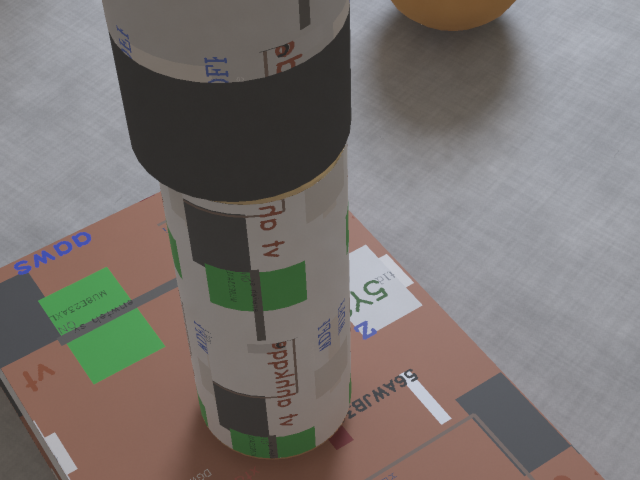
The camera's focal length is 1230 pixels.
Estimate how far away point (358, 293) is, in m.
0.464
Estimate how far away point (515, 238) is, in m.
0.524
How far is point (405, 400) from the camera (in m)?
0.432
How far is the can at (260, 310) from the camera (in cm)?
37.6
